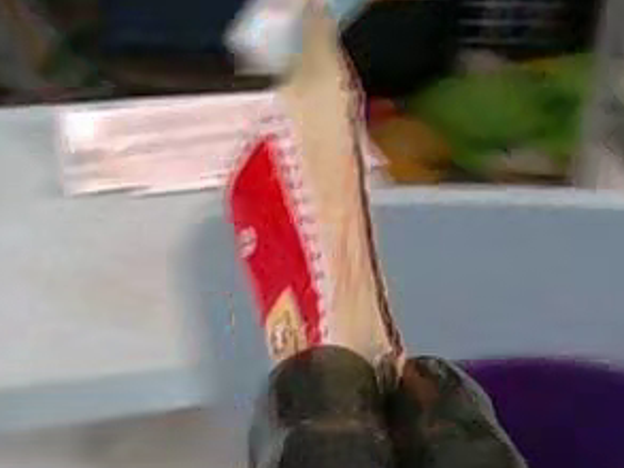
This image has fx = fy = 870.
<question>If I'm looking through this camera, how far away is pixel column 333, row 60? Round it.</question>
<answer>0.12 m</answer>
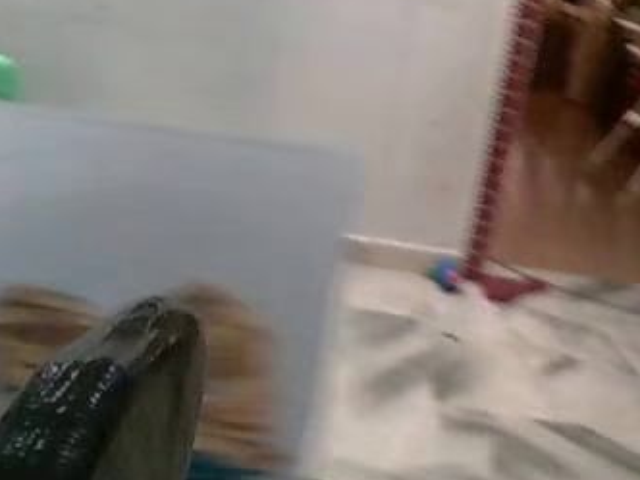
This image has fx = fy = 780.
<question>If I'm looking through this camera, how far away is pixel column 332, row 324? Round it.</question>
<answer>0.44 m</answer>
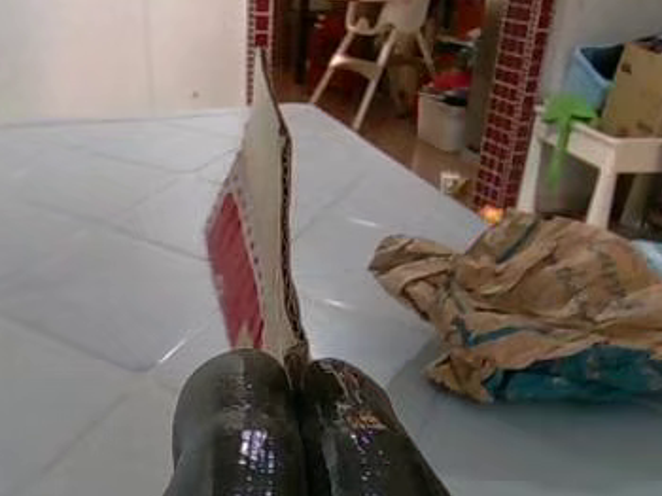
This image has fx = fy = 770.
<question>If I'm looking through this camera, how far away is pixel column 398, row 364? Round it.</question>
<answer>0.32 m</answer>
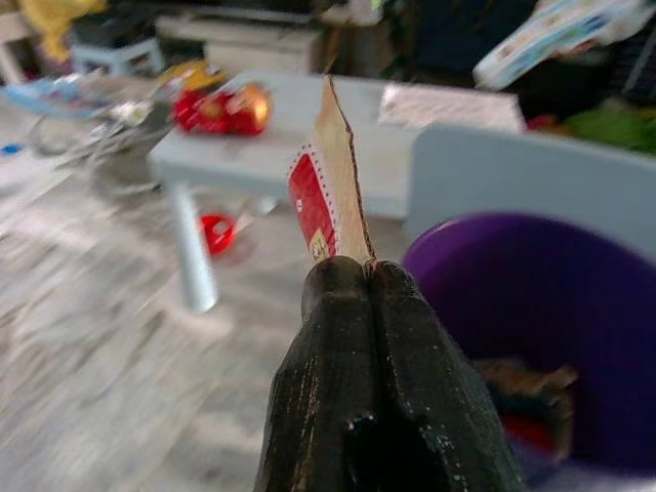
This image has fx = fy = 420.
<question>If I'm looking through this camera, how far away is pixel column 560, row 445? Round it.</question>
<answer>0.46 m</answer>
